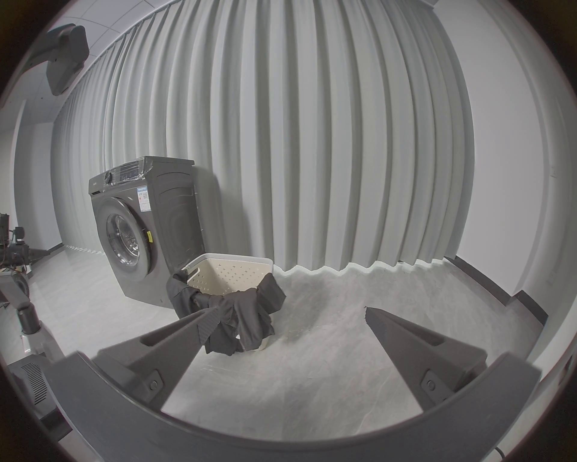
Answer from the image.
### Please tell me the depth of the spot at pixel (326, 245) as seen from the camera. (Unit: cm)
114.5 cm

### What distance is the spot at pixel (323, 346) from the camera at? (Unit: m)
0.597 m

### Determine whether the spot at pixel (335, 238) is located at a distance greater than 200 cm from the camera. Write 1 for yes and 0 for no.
0

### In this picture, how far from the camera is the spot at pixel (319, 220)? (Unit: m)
1.037 m

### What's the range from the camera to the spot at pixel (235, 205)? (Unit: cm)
105.6 cm

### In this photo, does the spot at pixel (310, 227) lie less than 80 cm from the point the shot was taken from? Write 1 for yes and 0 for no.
0

